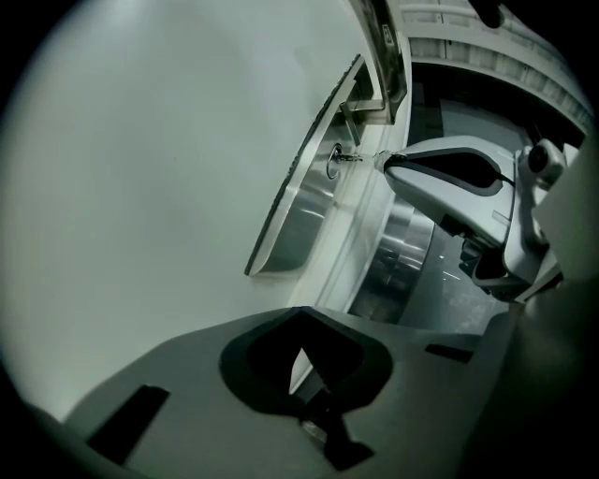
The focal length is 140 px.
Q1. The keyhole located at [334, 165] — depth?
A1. Maybe 5.0 in.

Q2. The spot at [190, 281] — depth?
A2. Maybe 2.9 in.

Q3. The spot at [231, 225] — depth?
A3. Maybe 3.3 in.

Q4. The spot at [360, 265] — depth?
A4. Maybe 8.2 in.

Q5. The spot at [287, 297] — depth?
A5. Maybe 6.6 in.

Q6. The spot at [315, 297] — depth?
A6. Maybe 6.4 in.

